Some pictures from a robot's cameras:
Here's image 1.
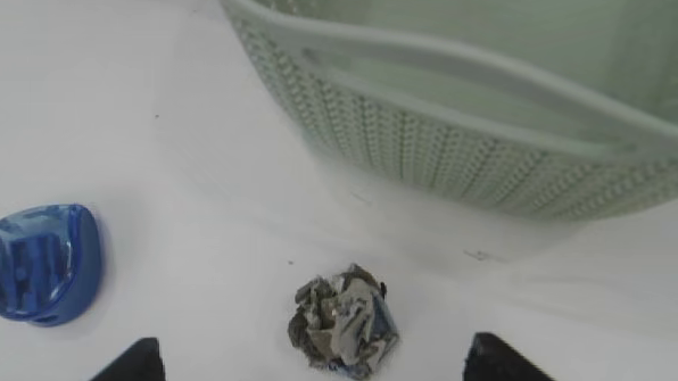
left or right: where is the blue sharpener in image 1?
Left.
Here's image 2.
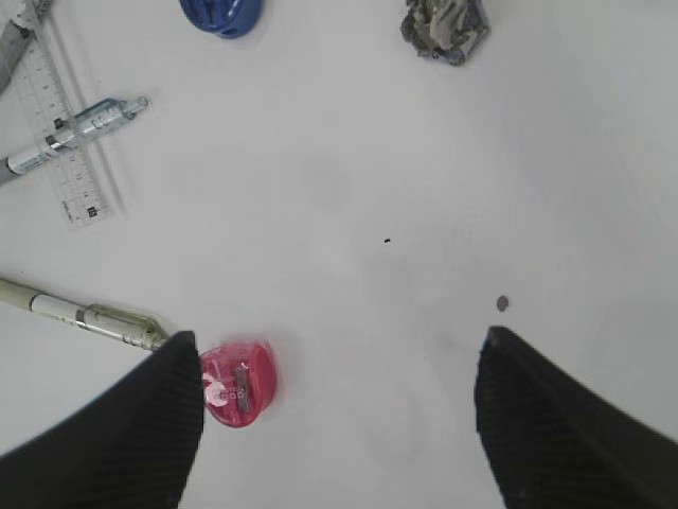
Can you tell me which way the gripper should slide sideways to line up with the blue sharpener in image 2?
Left.
